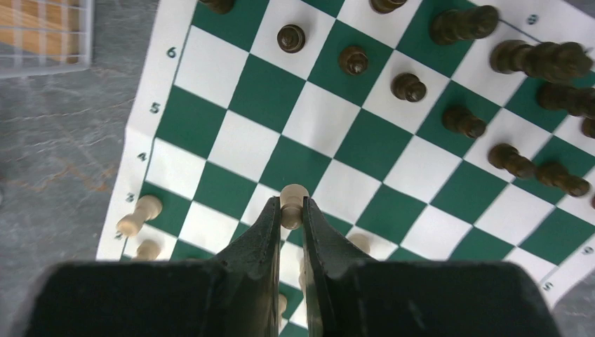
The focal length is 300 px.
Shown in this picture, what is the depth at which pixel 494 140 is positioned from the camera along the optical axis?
186 millimetres

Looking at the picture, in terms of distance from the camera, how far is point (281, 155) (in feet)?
0.653

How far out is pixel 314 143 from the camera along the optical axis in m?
0.194

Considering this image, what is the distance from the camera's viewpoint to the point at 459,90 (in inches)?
6.91

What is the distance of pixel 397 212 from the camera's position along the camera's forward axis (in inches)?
8.23

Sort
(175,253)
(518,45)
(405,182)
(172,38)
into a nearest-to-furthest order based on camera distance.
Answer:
(518,45) < (172,38) < (405,182) < (175,253)

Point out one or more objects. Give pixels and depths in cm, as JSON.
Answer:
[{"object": "cream pawn", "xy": [293, 194], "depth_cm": 15.2}, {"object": "green-and-white board", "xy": [364, 144], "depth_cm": 19.2}]

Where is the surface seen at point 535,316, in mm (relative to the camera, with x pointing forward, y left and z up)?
(30, -24, -15)

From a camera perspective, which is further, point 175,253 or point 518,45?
point 175,253

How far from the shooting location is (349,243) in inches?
3.54

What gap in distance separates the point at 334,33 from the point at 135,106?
131mm

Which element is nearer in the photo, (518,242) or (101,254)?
(518,242)

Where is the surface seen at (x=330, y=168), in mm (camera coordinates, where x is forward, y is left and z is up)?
(200, -22, 0)

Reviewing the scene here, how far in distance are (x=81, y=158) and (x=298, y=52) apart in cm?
16.9

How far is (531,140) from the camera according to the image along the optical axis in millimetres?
184

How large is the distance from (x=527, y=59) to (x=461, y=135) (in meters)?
0.055

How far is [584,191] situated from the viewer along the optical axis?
16.7cm
